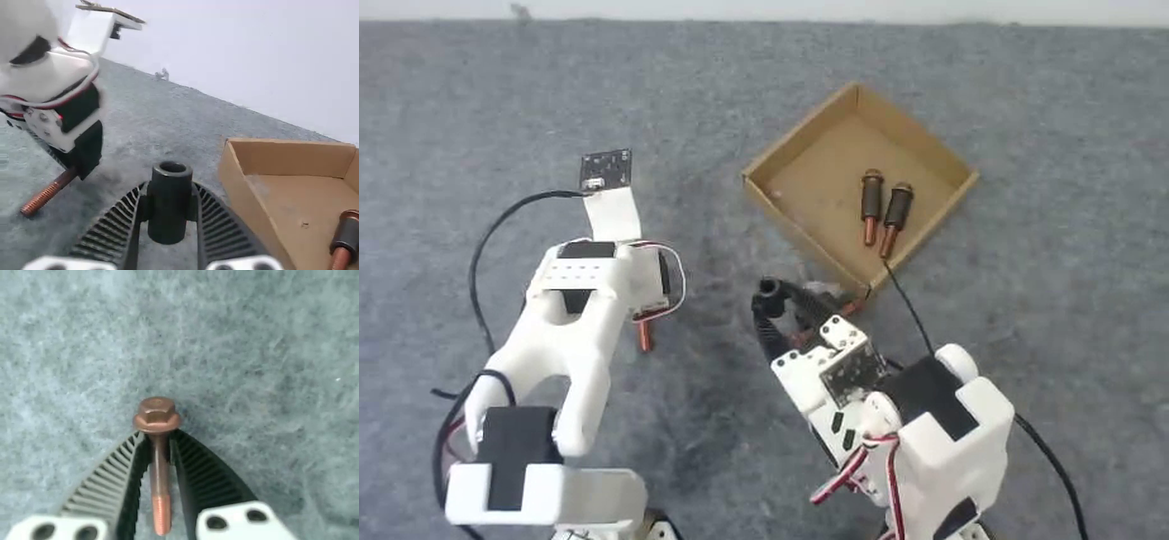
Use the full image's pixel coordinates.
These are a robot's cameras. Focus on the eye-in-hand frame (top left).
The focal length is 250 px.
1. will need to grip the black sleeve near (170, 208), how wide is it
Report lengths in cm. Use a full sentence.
Side to side, the width of the black sleeve near (170, 208) is about 2.0 cm.
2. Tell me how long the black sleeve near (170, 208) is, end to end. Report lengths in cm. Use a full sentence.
In the real world, the longest dimension of the black sleeve near (170, 208) is about 3.7 cm.
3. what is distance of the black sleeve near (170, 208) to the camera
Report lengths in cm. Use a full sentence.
Seen from the camera, the black sleeve near (170, 208) lies at a depth of 11.1 cm.
